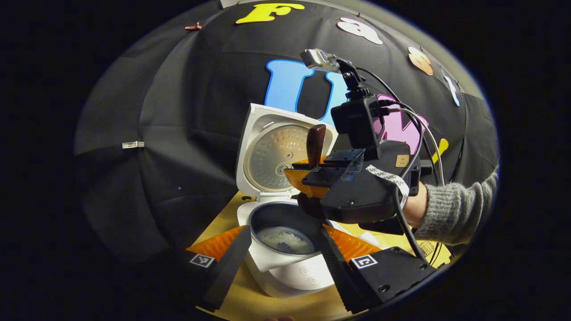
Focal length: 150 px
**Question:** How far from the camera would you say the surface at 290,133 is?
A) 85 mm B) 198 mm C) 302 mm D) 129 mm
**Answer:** C

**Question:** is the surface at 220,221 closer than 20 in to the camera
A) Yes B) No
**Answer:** A

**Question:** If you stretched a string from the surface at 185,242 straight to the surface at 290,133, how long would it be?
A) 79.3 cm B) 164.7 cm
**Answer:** A

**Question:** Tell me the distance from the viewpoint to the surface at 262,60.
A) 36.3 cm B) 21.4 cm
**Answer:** A

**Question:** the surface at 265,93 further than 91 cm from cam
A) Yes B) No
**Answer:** B

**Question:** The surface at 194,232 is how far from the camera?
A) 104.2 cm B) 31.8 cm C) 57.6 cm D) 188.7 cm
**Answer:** C

